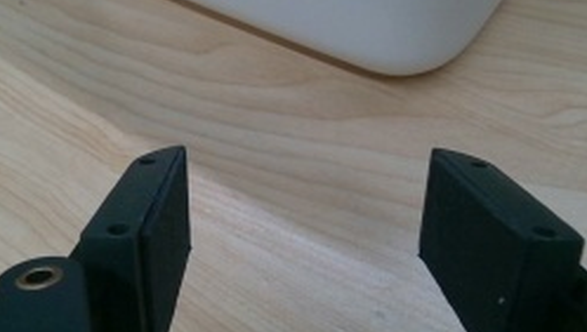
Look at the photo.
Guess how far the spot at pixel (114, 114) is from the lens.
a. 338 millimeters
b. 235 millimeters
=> b. 235 millimeters
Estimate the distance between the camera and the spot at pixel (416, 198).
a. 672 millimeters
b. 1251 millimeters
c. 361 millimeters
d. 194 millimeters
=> d. 194 millimeters
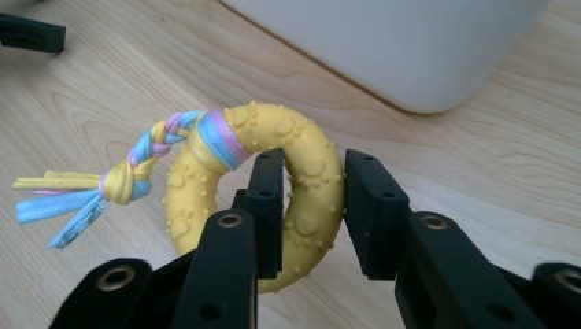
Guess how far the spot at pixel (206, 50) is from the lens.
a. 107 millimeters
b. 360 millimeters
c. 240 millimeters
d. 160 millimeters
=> c. 240 millimeters
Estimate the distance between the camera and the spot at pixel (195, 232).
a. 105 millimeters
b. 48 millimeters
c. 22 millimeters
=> a. 105 millimeters
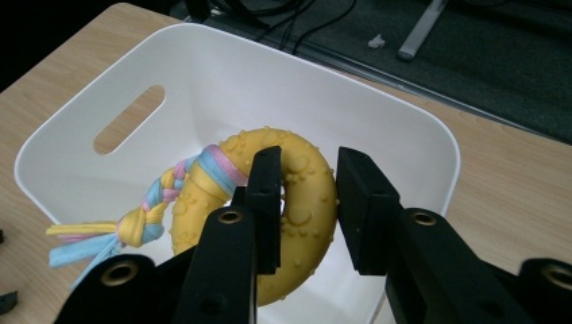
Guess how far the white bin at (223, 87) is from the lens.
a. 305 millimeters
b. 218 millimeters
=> a. 305 millimeters
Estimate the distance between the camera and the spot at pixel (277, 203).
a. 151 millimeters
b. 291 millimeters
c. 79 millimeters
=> c. 79 millimeters
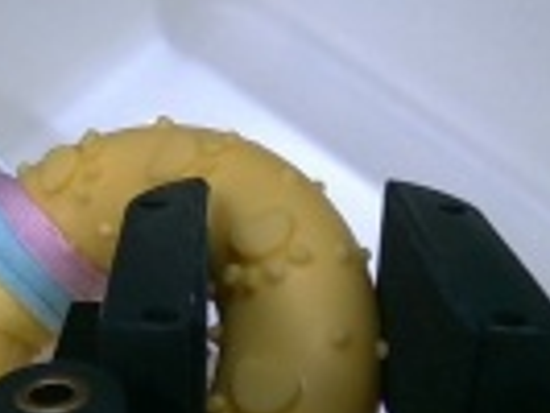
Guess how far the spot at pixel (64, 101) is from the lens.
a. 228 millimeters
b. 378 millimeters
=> b. 378 millimeters
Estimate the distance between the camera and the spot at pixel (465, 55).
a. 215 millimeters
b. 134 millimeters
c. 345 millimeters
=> c. 345 millimeters
